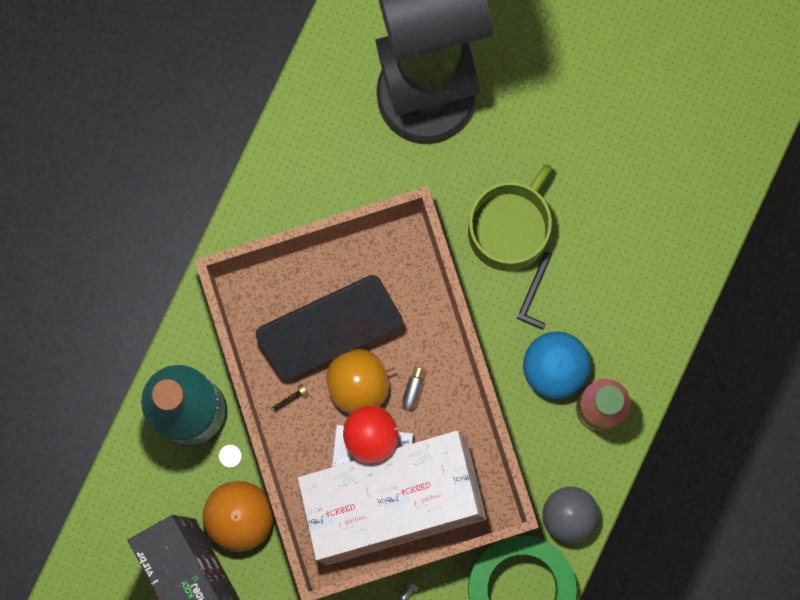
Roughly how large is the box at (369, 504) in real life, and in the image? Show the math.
True size ≈ 18.8 cm
Edge pixels: (307, 522), (475, 474)
Size in pixels = sqrt((475 - 307)^2 + (522 - 474)^2) = 175 px
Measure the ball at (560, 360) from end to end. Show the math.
True size ≈ 7.2 cm
Edge pixels: (533, 388), (580, 341)
Size in pixels = sqrt((580 - 533)^2 + (388 - 341)^2) = 66 px
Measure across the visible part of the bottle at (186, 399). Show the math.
True size ≈ 7.2 cm
Edge pixels: (169, 437), (200, 373)
Size in pixels = sqrt((200 - 169)^2 + (437 - 373)^2) = 71 px
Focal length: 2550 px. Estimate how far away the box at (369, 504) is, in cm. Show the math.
Distance from the camera = focal length * true size / size in pixels = 2550 * 18.8 / 175 = 273.9 cm
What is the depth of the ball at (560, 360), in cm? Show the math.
Distance from the camera = focal length * true size / size in pixels = 2550 * 7.2 / 66 = 278.2 cm
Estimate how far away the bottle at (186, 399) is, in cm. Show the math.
Distance from the camera = focal length * true size / size in pixels = 2550 * 7.2 / 71 = 258.6 cm
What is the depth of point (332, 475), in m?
2.73
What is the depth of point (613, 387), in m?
2.65
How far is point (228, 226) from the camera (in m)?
2.83
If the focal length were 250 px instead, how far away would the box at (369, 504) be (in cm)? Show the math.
Distance from the camera = focal length * true size / size in pixels = 250 * 18.8 / 175 = 26.9 cm
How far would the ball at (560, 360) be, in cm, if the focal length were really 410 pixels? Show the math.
Distance from the camera = focal length * true size / size in pixels = 410 * 7.2 / 66 = 44.7 cm
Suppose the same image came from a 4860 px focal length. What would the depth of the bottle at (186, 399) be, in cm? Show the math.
Distance from the camera = focal length * true size / size in pixels = 4860 * 7.2 / 71 = 492.8 cm
